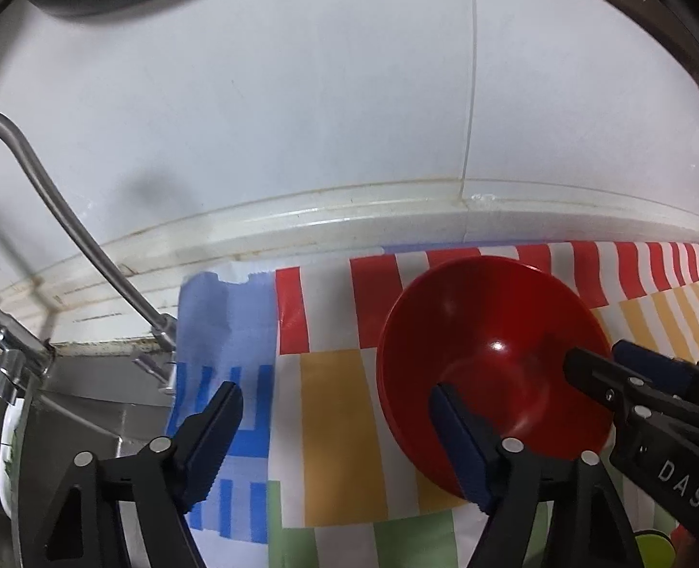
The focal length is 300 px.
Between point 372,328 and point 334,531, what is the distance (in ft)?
0.383

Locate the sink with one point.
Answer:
(73, 413)

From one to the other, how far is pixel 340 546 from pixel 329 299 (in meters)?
0.142

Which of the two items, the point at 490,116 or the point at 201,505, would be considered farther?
the point at 490,116

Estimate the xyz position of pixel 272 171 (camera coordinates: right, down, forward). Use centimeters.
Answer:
(-4.8, -7.1, 17.3)

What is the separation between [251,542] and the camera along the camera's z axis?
101mm

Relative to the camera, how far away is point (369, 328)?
6.95 inches

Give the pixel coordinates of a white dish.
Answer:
(10,453)

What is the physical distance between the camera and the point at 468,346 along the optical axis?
0.473ft

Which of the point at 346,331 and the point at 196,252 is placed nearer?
the point at 346,331

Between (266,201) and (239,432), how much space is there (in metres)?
0.147

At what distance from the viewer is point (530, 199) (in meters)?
0.193

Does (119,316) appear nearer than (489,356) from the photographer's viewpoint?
No

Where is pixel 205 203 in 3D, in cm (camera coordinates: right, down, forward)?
(-9.9, -5.8, 18.4)

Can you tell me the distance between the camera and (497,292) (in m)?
0.136

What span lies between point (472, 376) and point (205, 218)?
0.657 ft

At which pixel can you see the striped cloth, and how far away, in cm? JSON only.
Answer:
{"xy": [338, 413], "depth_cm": 14.5}

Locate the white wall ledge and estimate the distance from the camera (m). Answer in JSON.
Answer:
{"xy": [386, 206], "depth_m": 0.194}

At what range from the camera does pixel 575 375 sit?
3.67 inches

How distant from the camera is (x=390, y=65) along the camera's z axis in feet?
0.417

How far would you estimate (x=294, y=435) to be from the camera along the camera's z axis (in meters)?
0.136
